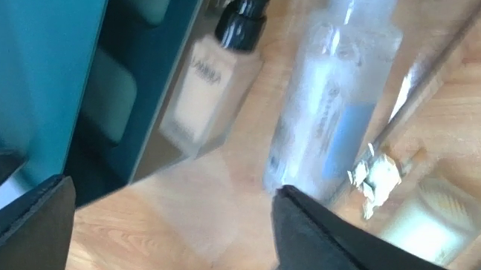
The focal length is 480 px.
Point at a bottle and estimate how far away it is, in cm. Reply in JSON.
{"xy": [352, 38], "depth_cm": 20.8}
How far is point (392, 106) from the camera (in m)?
0.315
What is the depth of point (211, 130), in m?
0.283
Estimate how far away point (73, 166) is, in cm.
38.7
